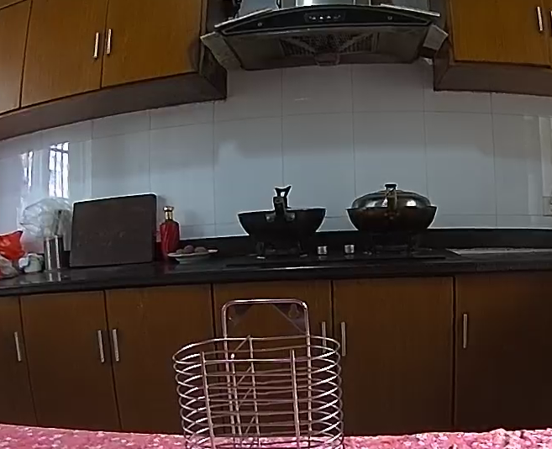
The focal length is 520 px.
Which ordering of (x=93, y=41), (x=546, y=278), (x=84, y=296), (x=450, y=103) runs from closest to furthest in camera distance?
(x=546, y=278) < (x=84, y=296) < (x=93, y=41) < (x=450, y=103)

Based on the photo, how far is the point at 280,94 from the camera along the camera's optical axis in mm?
2140

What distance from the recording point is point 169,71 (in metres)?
1.827

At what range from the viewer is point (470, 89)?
198.4 centimetres

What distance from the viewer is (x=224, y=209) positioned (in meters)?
2.151

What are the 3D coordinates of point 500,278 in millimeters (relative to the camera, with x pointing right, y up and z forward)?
(674, -150, 1452)

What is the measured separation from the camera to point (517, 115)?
6.525 feet

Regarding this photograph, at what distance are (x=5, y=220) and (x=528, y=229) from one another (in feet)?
7.907

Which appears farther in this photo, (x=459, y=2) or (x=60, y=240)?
(x=60, y=240)

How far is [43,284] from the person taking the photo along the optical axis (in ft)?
5.498

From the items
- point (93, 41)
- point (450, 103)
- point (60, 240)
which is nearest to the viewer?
point (93, 41)

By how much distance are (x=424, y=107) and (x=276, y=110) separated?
610 millimetres

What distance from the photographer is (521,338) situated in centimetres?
143.8

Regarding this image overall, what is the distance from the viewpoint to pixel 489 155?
200.1 centimetres

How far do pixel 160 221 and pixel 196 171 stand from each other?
25.6 cm

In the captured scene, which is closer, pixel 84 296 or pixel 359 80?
pixel 84 296

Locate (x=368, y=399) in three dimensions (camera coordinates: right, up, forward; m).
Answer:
(0.279, -0.536, 1.506)

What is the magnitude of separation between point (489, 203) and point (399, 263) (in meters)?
0.725

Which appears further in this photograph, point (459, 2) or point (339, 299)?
point (459, 2)

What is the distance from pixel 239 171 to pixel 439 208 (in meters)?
0.833

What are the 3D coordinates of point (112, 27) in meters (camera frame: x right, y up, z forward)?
(-0.659, 0.792, 1.873)

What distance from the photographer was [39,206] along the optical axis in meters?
2.230

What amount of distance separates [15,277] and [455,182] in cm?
189.8
